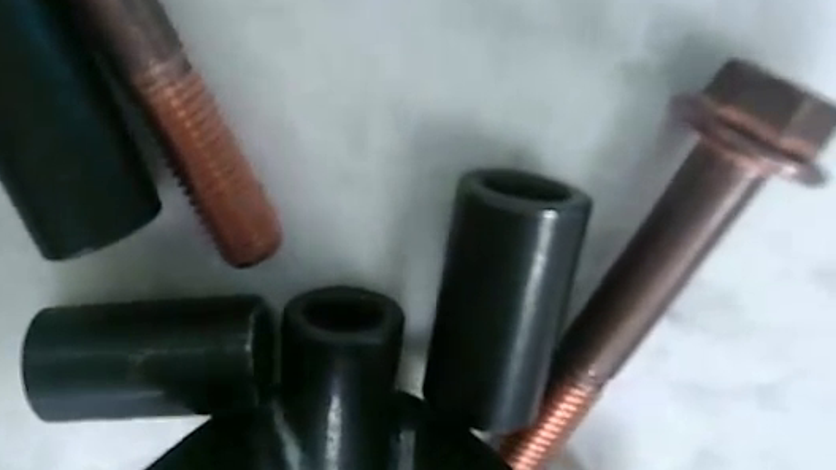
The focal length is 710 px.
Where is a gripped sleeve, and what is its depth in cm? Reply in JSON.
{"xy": [340, 388], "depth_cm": 10.9}
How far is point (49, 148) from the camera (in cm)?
9.2
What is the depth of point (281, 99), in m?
0.10
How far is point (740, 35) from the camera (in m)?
0.10
